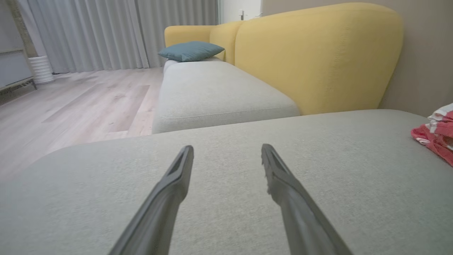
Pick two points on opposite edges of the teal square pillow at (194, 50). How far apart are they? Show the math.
Real size ≈ 65.0 cm
Opposite edges: (158, 53), (224, 49)
Apparent size = √((224 - 158)² + (53 - 49)²) = 66 px
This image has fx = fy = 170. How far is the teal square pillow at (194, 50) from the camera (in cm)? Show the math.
Distance from the camera = focal length · real size / apparent size = 170 · 65.0 / 66 = 167.4 cm
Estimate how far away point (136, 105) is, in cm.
158.6
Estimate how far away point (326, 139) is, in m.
0.351
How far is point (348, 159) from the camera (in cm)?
29.3
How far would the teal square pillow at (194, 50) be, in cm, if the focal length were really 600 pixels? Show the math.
Distance from the camera = focal length · real size / apparent size = 600 · 65.0 / 66 = 590.9 cm
